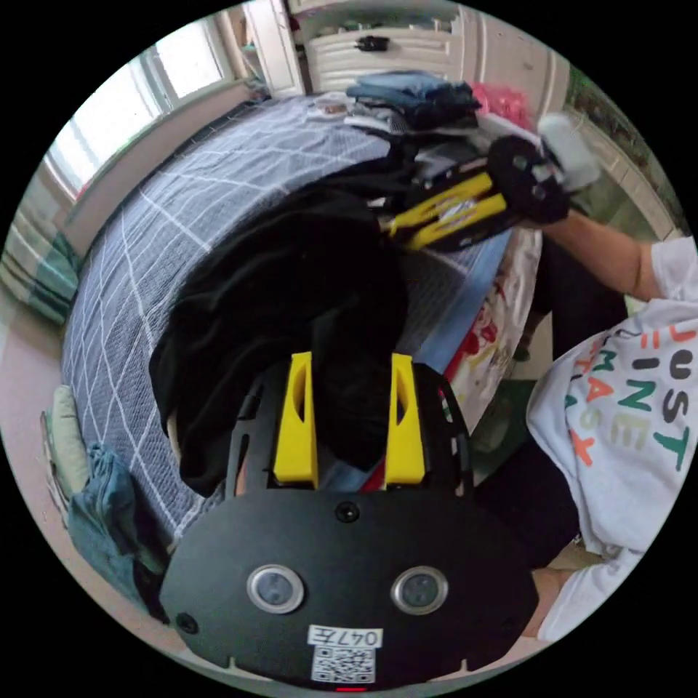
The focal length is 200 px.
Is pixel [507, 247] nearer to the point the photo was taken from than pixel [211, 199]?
yep
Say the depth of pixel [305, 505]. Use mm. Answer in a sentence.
I'd say 47 millimetres.
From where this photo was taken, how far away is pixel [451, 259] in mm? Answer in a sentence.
I'd say 247 millimetres.
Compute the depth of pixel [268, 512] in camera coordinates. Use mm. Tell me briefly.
Depth: 44 millimetres.
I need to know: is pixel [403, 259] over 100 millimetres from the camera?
yep
